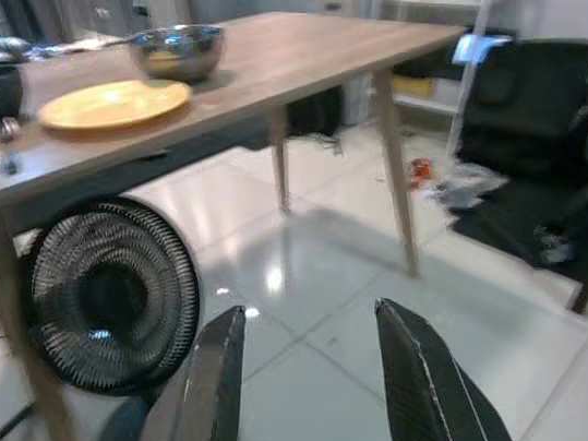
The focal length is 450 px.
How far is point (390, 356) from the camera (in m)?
0.094
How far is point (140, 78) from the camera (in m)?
0.703
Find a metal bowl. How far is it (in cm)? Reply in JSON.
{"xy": [176, 51], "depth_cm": 64.5}
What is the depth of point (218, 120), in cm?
57.6
